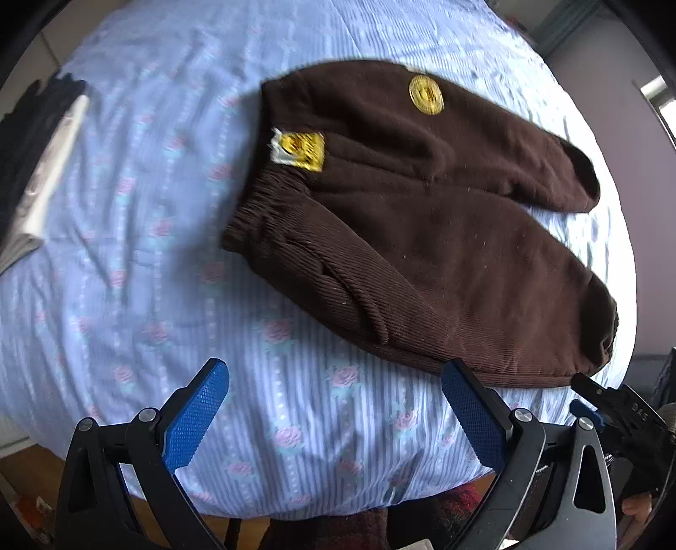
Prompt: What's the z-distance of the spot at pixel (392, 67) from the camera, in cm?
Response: About 18.9 cm

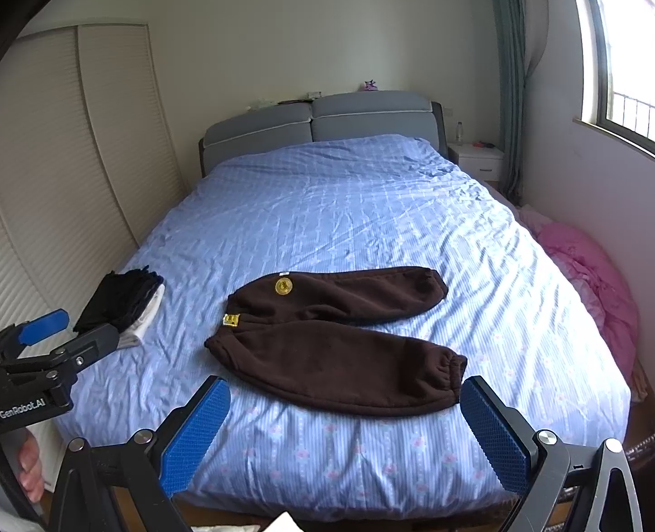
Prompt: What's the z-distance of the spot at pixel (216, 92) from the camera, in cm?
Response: About 199.2 cm

